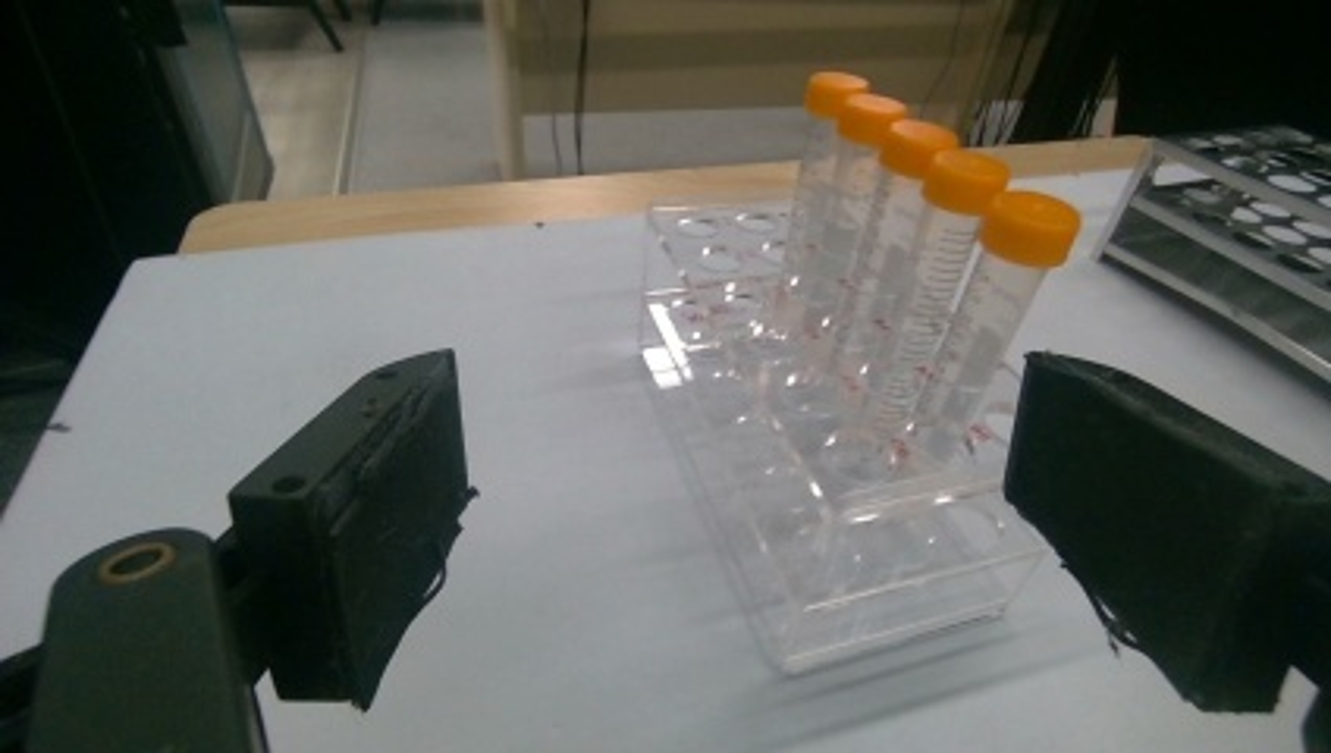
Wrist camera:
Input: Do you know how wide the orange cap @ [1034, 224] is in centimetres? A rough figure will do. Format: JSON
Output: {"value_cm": 2}
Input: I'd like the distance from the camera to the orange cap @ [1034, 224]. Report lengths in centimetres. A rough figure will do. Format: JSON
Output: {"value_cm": 16}
